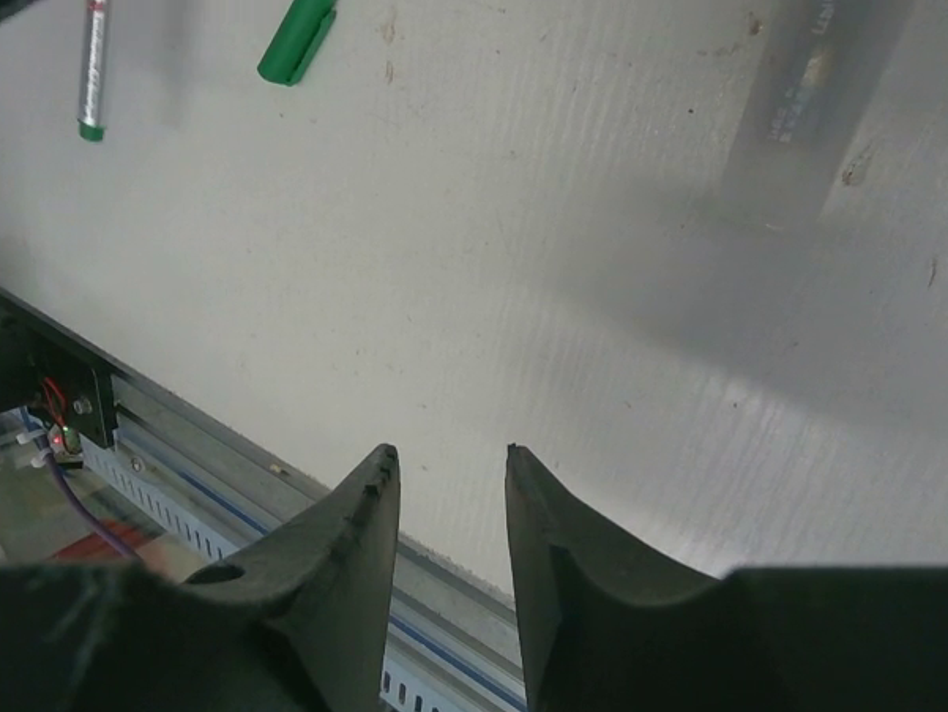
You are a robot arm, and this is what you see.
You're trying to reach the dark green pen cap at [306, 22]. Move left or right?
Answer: My answer: left.
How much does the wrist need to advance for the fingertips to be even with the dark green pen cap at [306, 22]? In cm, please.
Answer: 15.0 cm or so.
